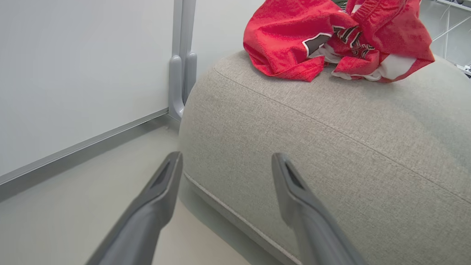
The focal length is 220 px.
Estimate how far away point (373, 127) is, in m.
0.265
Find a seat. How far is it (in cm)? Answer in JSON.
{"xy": [338, 150], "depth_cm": 26.3}
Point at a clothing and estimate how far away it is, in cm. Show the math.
Pixel: (288, 41)
Edges: (243, 36), (429, 36)
Apparent span = 429 − 243 = 186 px
Real span ≈ 24.7 cm
Depth = focal length × real span / apparent span = 220 × 24.7 / 186 = 29.2 cm
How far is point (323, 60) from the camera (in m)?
0.339
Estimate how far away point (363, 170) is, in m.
0.250
